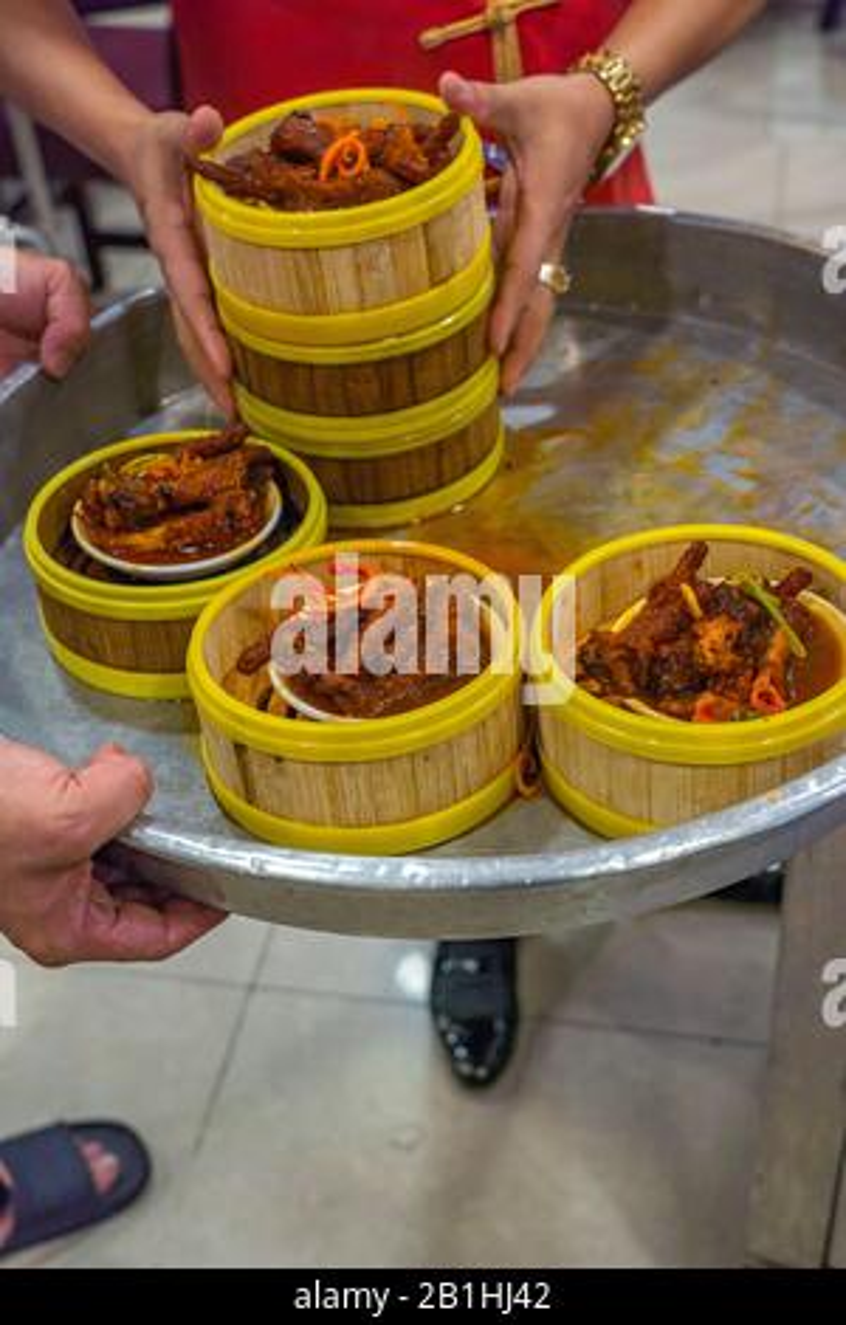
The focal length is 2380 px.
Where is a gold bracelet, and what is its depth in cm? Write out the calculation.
Position in the image: (621, 100)
Edge pixels: (610, 52), (621, 156)
Size in pixels = √((621 - 610)² + (156 - 52)²) = 105 px
True size ≈ 4.9 cm
Distance = focal length × true size / size in pixels = 2380 × 4.9 / 105 = 111.1 cm
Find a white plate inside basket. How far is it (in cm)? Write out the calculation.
Position in the image: (184, 565)
Edge pixels: (83, 551), (269, 537)
Size in pixels = √((269 - 83)² + (551 - 537)²) = 187 px
True size ≈ 7.9 cm
Distance = focal length × true size / size in pixels = 2380 × 7.9 / 187 = 100.5 cm
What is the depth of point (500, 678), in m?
0.932
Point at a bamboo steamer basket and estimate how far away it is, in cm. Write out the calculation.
Position in the image: (359, 756)
Edge pixels: (201, 723), (520, 742)
Size in pixels = √((520 - 201)² + (742 - 723)²) = 320 px
True size ≈ 12.5 cm
Distance = focal length × true size / size in pixels = 2380 × 12.5 / 320 = 93.0 cm
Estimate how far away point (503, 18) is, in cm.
112.5
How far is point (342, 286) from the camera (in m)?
1.012
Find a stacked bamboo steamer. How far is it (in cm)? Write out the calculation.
Position in the image: (365, 322)
Edge pixels: (314, 97), (410, 520)
Size in pixels = √((410 - 314)² + (520 - 97)²) = 434 px
True size ≈ 19.0 cm
Distance = focal length × true size / size in pixels = 2380 × 19.0 / 434 = 104.2 cm
